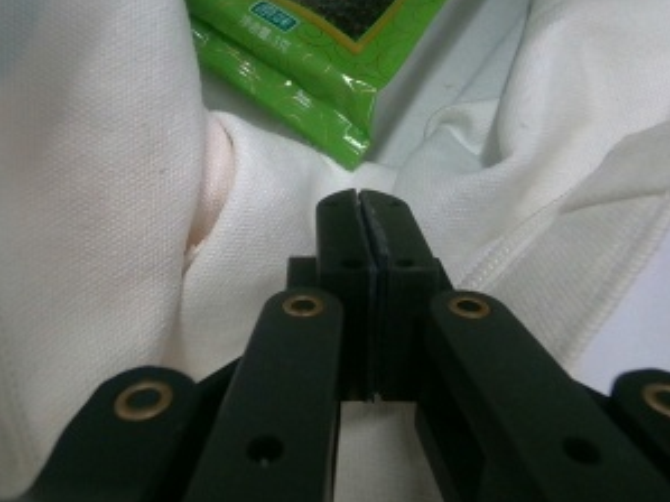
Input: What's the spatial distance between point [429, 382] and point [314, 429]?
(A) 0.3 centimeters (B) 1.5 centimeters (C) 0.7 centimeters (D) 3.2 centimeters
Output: D
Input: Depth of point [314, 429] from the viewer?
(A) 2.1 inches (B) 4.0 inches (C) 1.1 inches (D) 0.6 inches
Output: A
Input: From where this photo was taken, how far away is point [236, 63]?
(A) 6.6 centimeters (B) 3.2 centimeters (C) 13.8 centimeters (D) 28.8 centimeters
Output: C
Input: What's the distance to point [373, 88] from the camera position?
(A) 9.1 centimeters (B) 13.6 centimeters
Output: B
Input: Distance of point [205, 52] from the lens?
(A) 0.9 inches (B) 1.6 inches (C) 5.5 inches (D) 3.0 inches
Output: C
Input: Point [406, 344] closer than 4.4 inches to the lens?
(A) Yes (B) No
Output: A
